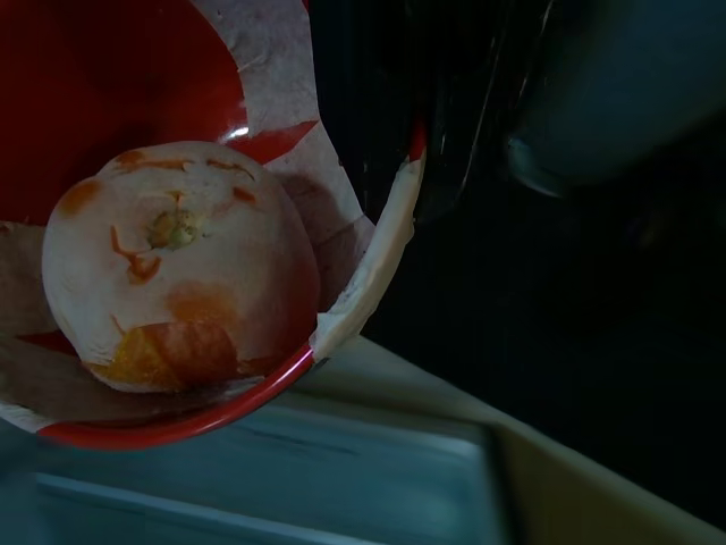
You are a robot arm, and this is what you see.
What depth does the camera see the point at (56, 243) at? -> 105 mm, roughly.
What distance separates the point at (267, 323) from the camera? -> 97 mm, roughly.
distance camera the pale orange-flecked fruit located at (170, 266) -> Roughly 93 mm from the viewpoint.
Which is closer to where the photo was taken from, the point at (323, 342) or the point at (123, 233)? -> It looks like the point at (323, 342) is nearer.
